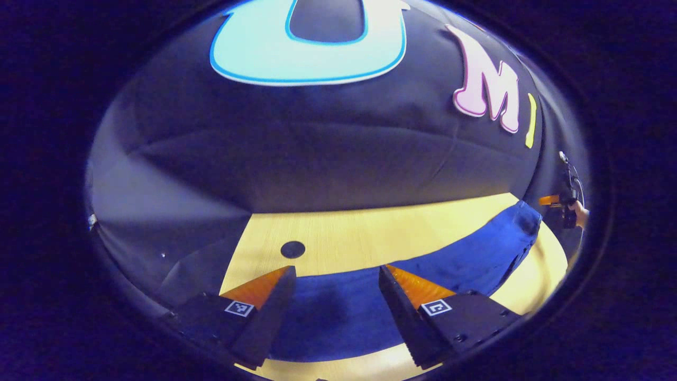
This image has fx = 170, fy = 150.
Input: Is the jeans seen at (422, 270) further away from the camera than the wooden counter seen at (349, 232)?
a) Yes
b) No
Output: b)
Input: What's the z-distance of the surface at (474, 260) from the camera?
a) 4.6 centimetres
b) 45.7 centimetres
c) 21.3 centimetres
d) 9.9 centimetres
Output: c)
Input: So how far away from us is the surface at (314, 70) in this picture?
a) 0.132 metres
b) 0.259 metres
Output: a)
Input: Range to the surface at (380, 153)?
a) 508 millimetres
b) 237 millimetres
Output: b)
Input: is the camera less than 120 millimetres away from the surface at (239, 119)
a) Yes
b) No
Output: b)
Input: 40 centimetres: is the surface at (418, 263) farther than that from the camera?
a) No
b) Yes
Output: a)
